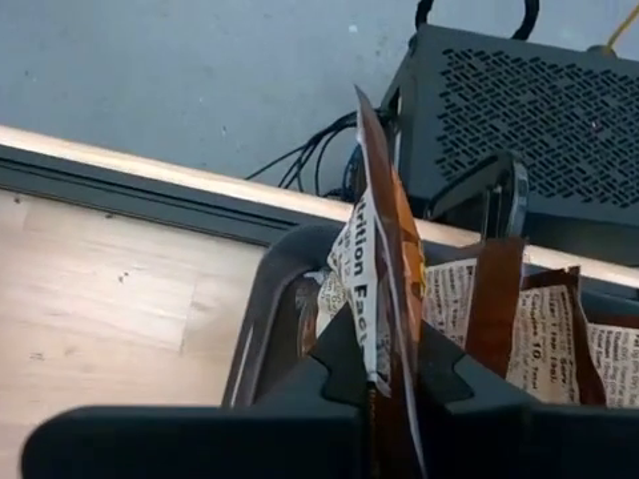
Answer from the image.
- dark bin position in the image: (288, 281)
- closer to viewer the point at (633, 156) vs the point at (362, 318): point at (362, 318)
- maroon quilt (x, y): not in frame
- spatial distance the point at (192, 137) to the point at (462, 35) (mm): 720
